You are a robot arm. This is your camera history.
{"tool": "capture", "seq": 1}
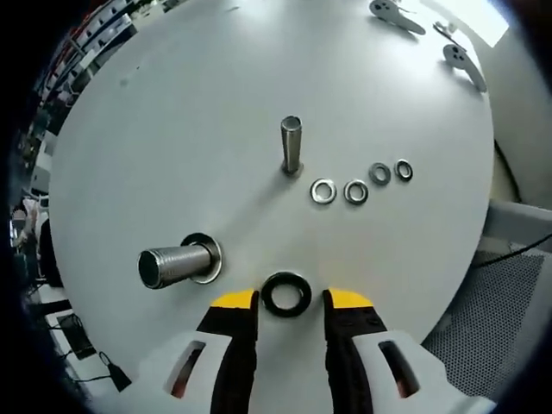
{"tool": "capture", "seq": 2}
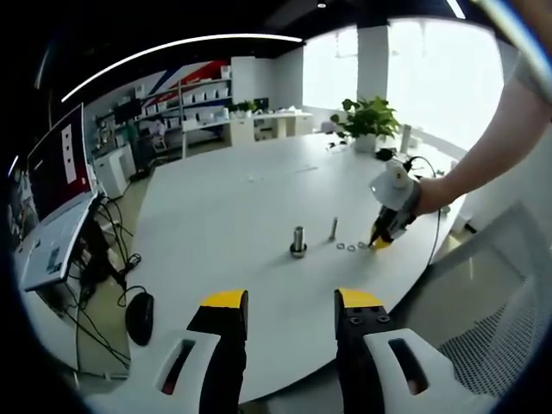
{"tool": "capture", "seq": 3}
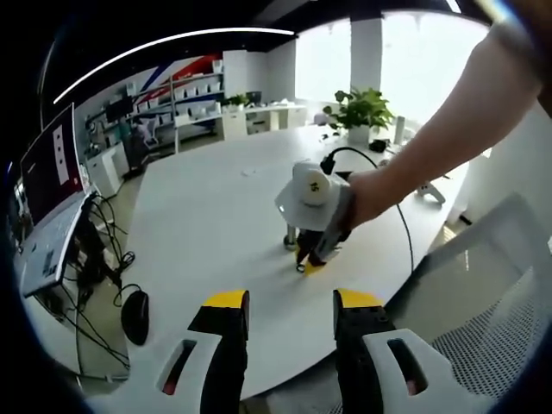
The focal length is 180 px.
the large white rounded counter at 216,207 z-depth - 491 millimeters.
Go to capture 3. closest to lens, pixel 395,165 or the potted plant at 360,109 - Pixel 395,165.
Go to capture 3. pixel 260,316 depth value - 254 millimeters.
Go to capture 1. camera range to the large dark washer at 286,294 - 124 millimeters.
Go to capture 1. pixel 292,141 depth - 84 millimeters.
